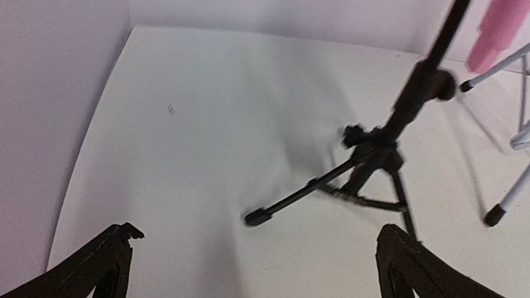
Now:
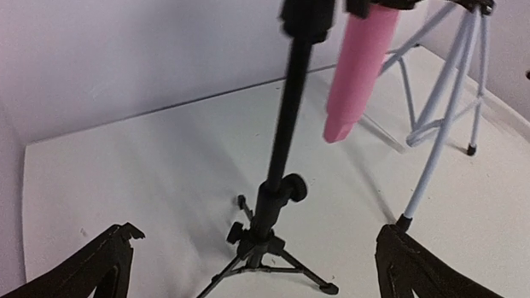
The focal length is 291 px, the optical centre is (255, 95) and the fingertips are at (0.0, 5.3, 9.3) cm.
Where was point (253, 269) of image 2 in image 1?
[347, 196]
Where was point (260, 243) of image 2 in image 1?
[386, 147]
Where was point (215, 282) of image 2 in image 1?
[309, 188]
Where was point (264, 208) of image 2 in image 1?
[408, 98]
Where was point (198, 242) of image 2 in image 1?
[292, 156]
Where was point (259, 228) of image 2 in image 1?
[387, 129]
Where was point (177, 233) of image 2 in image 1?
[273, 140]
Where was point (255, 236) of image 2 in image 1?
[379, 138]
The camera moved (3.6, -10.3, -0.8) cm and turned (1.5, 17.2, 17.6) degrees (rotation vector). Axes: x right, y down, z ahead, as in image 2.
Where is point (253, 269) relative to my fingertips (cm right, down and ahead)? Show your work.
In image 1: (347, 196)
Lens distortion: too large to triangulate
Depth ~ 28.2 cm
Right of the camera ~ -0.3 cm
Down from the camera ~ 19.1 cm
From the fingertips = (right, down, depth) - fingertips = (-0.3, 19.1, 28.2) - (0.0, 5.3, 9.3) = (-0.3, 13.8, 18.9) cm
Between the fingers? no
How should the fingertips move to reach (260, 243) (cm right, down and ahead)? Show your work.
In image 1: (386, 147)
Lens distortion: too large to triangulate
Depth ~ 22.7 cm
Right of the camera ~ 0.4 cm
Down from the camera ~ 12.7 cm
From the fingertips = (right, down, depth) - fingertips = (0.4, 12.7, 22.7) - (0.0, 5.3, 9.3) = (0.4, 7.4, 13.4) cm
Between the fingers? no
